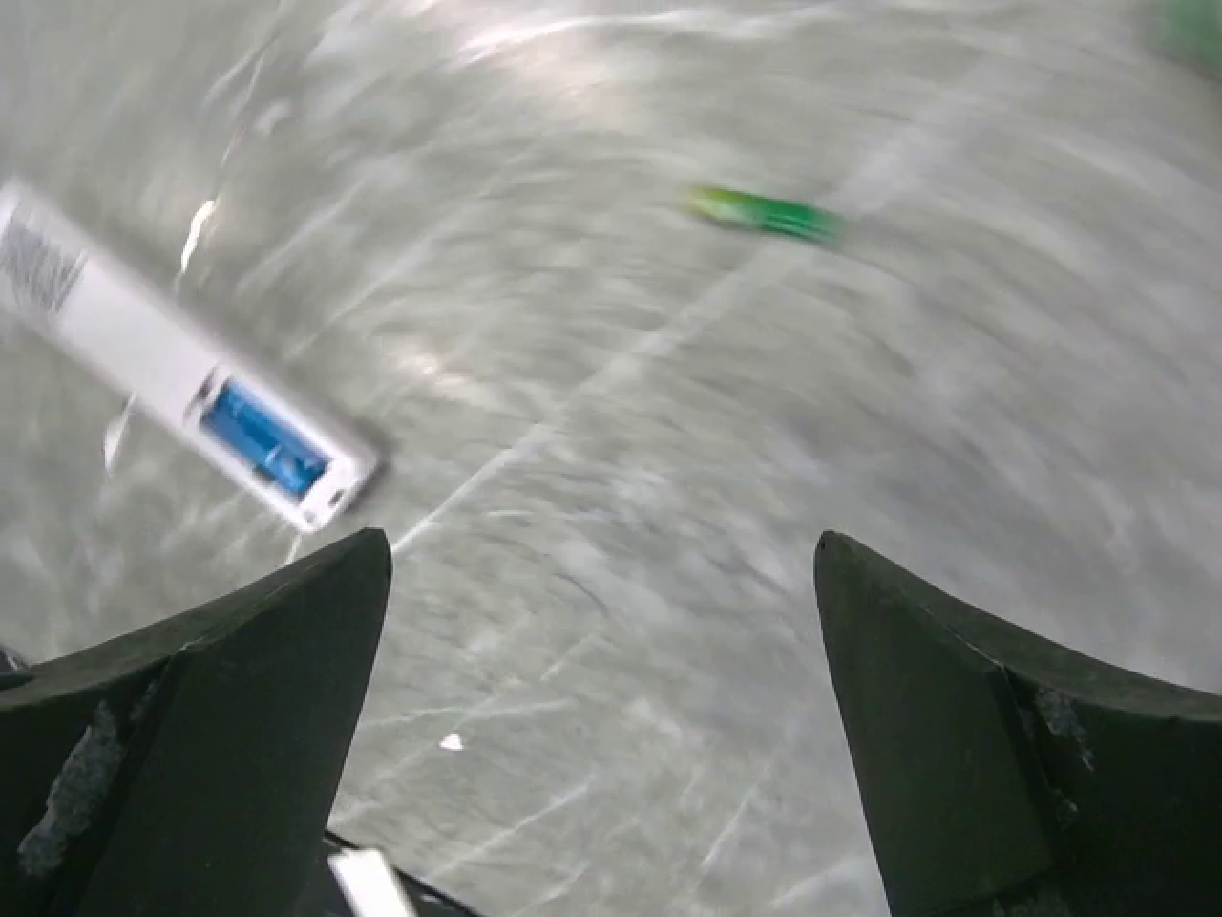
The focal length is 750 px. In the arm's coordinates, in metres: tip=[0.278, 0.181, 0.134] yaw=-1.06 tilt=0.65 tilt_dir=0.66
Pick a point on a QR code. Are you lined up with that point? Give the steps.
QR code: at (44, 272)
Going straight down, the gripper lands at: (654, 427)
Error right in the picture ~ -0.206 m
Error up in the picture ~ 0.056 m
Picture right, in the arm's axes = (cos(yaw), sin(yaw)) = (cos(-1.06), sin(-1.06)) = (0.489, -0.872)
Picture up, in the arm's axes = (-sin(yaw), cos(yaw)) = (0.872, 0.489)
Move = error right * picture right + error up * picture up = -0.206 * (0.489, -0.872) + 0.056 * (0.872, 0.489) = (-0.052, 0.207) m
Target = tip + move = (0.278, 0.181) + (-0.052, 0.207) = (0.226, 0.388) m
Length of the move = sqrt((-0.052)**2 + 0.207**2) = 0.213 m
Lined up (within 0.02 m)? 0.213 >= 0.02, so no
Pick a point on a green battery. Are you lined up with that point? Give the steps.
Green battery: at (732, 209)
Going straight down, the gripper lands at: (654, 427)
Error right in the picture ~ 0.025 m
Error up in the picture ~ 0.073 m
Picture right, in the arm's axes = (cos(yaw), sin(yaw)) = (cos(-1.06), sin(-1.06)) = (0.489, -0.872)
Picture up, in the arm's axes = (-sin(yaw), cos(yaw)) = (0.872, 0.489)
Move = error right * picture right + error up * picture up = 0.025 * (0.489, -0.872) + 0.073 * (0.872, 0.489) = (0.076, 0.014) m
Target = tip + move = (0.278, 0.181) + (0.076, 0.014) = (0.354, 0.195) m
Length of the move = sqrt(0.076**2 + 0.014**2) = 0.077 m
Lined up (within 0.02 m)? 0.077 >= 0.02, so no
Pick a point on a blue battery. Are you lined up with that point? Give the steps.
Blue battery: at (235, 419)
Going straight down, the gripper lands at: (654, 427)
Error right in the picture ~ -0.145 m
Error up in the picture ~ 0.005 m
Picture right, in the arm's axes = (cos(yaw), sin(yaw)) = (cos(-1.06), sin(-1.06)) = (0.489, -0.872)
Picture up, in the arm's axes = (-sin(yaw), cos(yaw)) = (0.872, 0.489)
Move = error right * picture right + error up * picture up = -0.145 * (0.489, -0.872) + 0.005 * (0.872, 0.489) = (-0.067, 0.129) m
Target = tip + move = (0.278, 0.181) + (-0.067, 0.129) = (0.211, 0.310) m
Length of the move = sqrt((-0.067)**2 + 0.129**2) = 0.145 m
Lined up (within 0.02 m)? 0.145 >= 0.02, so no
